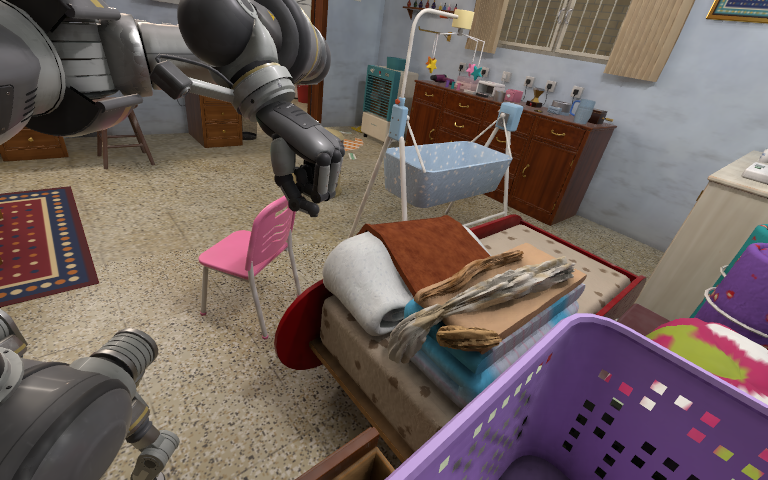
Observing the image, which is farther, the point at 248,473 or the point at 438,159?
the point at 438,159

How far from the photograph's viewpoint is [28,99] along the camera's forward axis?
1.307 feet

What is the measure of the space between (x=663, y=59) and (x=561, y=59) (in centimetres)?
75.4

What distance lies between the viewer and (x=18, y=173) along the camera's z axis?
245.3cm

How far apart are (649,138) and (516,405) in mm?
3306

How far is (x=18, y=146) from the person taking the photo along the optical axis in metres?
2.578

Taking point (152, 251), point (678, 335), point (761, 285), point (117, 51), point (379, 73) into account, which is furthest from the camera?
point (379, 73)

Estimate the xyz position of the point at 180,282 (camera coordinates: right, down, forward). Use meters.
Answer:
(-0.978, 0.204, 1.748)

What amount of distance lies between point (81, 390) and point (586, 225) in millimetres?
3369

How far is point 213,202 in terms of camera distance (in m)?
2.496

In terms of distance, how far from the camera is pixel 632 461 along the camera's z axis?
260 millimetres

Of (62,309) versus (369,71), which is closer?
(62,309)

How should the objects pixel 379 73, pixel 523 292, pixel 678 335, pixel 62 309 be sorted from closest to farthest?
pixel 678 335, pixel 523 292, pixel 62 309, pixel 379 73

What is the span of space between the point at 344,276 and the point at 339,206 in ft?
5.725

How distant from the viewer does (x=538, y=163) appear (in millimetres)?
2929

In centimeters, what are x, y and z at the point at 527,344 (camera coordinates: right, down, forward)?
(37.3, 27.1, 94.5)

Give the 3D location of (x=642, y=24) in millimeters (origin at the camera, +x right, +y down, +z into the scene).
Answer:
(1823, -1519, 2565)

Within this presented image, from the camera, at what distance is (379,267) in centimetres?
105.8

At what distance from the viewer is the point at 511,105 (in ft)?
7.402

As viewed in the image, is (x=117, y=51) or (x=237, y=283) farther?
(x=237, y=283)

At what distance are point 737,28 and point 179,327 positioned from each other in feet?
11.807

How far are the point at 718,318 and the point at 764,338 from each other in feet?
0.357

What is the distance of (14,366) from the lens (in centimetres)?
63.0
